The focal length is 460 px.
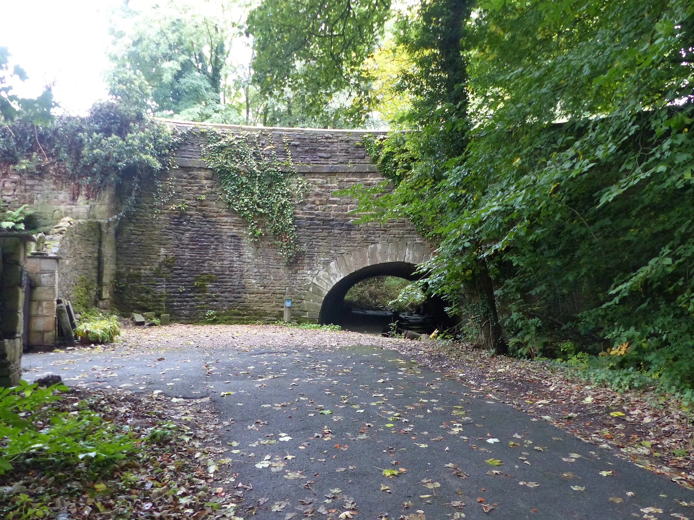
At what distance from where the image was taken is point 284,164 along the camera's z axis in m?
11.5

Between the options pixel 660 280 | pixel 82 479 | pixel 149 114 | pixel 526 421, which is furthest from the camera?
pixel 149 114

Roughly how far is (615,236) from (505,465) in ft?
15.3

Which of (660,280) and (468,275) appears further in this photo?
(468,275)

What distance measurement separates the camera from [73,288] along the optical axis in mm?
9305

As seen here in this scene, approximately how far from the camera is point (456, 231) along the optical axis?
22.0 ft

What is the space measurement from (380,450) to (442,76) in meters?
6.13

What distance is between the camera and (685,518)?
2.48 meters

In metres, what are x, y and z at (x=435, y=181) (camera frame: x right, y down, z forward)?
(1.60, -1.42, 8.27)

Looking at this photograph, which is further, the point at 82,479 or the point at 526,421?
the point at 526,421

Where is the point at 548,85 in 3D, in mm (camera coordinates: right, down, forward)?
(2472, -2147, 5598)

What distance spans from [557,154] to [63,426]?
17.0 feet

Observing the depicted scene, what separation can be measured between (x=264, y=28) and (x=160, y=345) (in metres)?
5.34

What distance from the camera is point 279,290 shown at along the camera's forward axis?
11367mm

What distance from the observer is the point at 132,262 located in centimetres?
1093

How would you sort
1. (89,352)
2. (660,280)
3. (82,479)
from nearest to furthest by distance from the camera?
(82,479) → (660,280) → (89,352)

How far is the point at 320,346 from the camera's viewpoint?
8281mm

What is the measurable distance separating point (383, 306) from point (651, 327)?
17.9m

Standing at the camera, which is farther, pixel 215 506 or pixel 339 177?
pixel 339 177

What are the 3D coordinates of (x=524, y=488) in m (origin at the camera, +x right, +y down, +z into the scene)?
(1.11, 1.43, 2.85)

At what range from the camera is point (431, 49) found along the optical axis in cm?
746

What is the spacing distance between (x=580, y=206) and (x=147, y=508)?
6.61 metres

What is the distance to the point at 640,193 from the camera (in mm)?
5688
